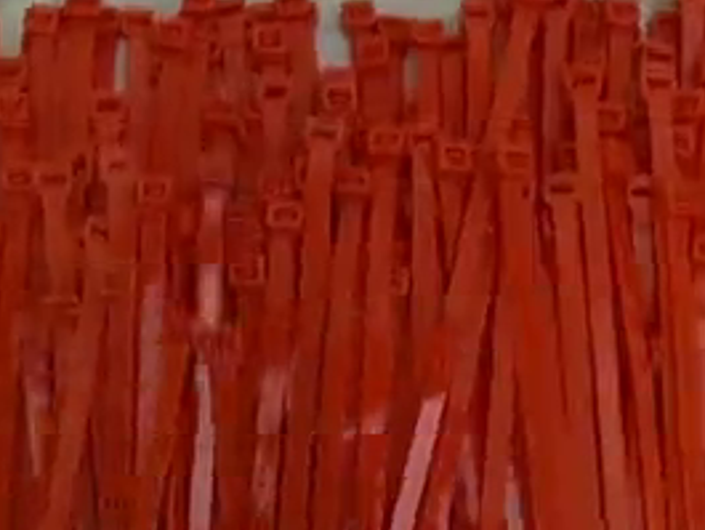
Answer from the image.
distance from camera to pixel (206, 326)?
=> 0.253 m
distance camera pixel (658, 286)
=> 0.261 m
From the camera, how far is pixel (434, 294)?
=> 0.260 m
